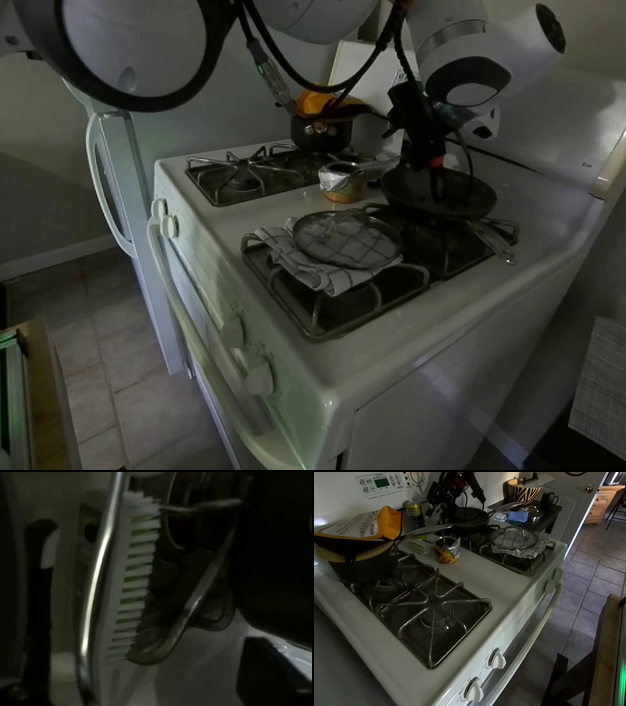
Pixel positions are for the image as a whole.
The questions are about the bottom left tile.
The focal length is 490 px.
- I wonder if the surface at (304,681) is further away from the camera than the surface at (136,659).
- No.
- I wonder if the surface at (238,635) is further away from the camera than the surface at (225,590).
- Yes.
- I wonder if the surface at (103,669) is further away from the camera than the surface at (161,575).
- No.
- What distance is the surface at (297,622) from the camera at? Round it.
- 13 in.
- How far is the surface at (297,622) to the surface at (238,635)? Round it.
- 6 in.
